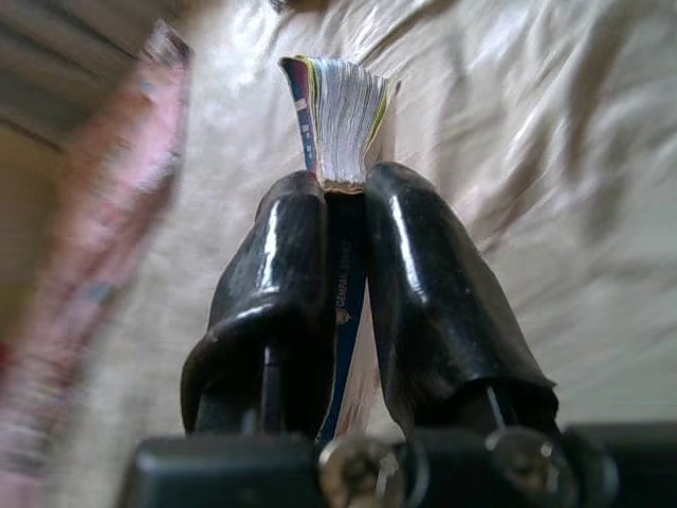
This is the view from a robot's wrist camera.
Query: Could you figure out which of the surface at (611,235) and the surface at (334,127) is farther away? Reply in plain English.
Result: It's the surface at (611,235).
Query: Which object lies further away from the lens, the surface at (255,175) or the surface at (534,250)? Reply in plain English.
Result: Looks like the surface at (255,175).
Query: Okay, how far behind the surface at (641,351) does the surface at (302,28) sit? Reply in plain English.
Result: Just about 0.492 m.
